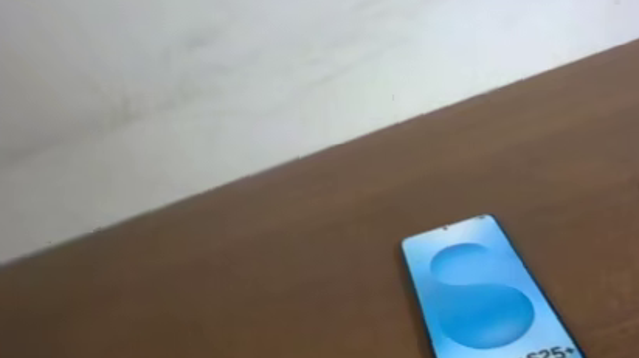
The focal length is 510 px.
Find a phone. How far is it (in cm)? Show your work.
Pixel: (504, 346)
Opposite edges: (426, 326), (541, 293)
Span in the image = sqrt((541 - 426)**2 + (326 - 293)**2) = 120 px
Physical span ~ 7.2 cm
Depth = focal length * physical span / span in the image = 510 * 7.2 / 120 = 30.6 cm
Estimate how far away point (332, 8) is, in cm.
54.1
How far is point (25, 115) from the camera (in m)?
0.574
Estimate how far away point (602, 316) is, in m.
0.288
